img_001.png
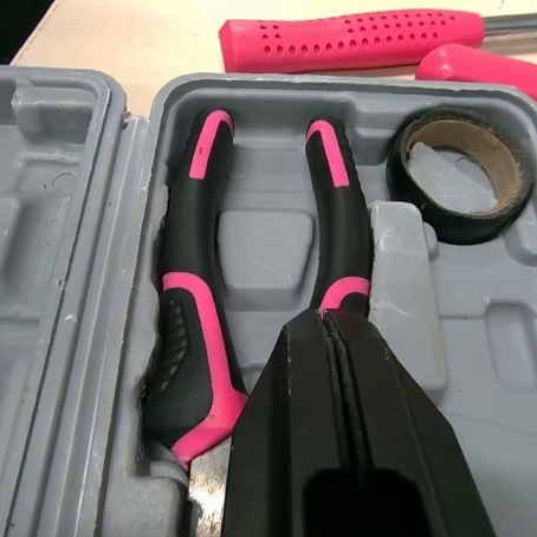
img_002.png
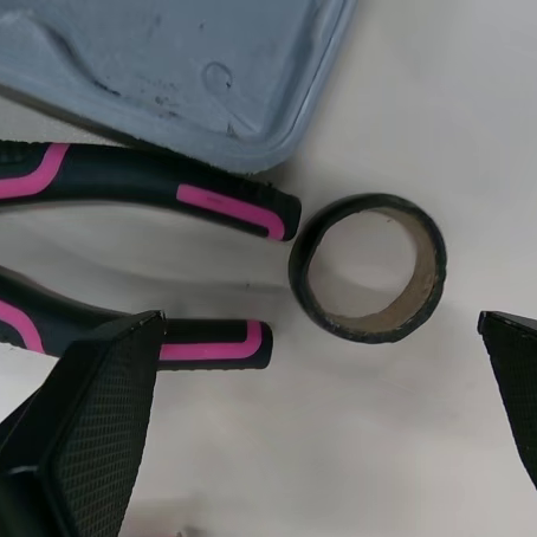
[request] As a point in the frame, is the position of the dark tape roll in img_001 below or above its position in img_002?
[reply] above
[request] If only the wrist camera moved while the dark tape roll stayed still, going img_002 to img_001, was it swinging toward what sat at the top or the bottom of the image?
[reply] the bottom
